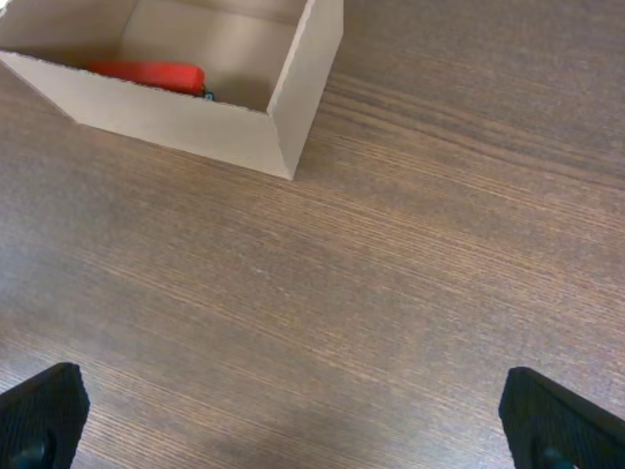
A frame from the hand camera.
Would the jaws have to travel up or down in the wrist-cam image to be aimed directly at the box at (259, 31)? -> up
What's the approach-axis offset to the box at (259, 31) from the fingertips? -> roughly 33.1 cm
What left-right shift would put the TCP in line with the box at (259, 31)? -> left: 3.3 cm
